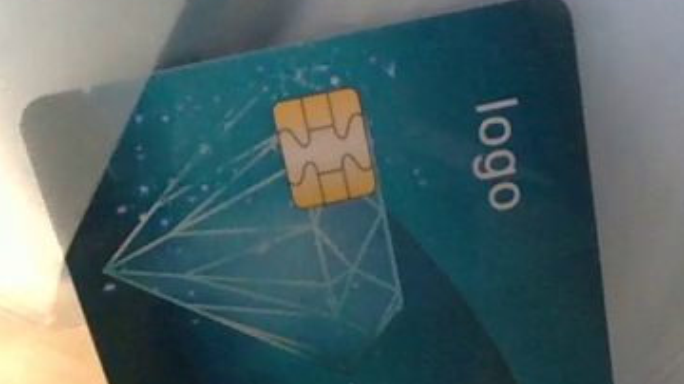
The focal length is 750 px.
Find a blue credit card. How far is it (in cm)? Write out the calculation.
Position in the image: (335, 251)
Endpoints: (107, 371), (602, 315)
Size in the image = √((602 − 107)² + (371 − 315)²) = 498 px
Actual size ≈ 5.2 cm
Distance from the camera = focal length × actual size / size in the image = 750 × 5.2 / 498 = 7.8 cm
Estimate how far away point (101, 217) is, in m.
0.07
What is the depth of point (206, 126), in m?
0.07
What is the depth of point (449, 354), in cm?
7.9
